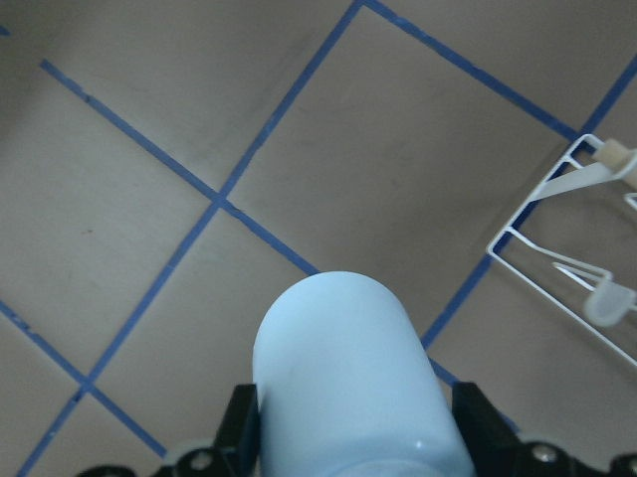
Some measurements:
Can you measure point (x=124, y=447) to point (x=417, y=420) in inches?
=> 17.5
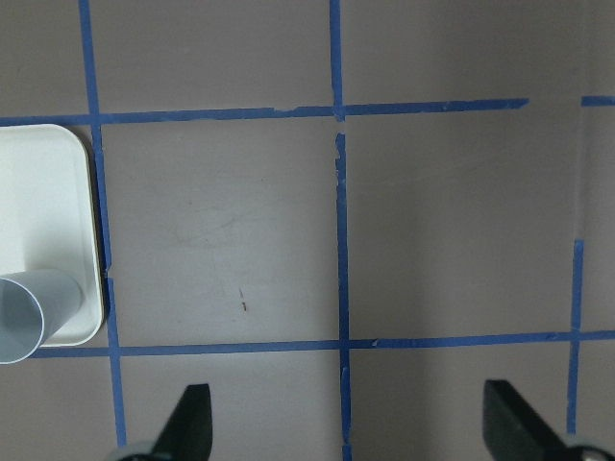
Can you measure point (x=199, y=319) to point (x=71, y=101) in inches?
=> 9.8
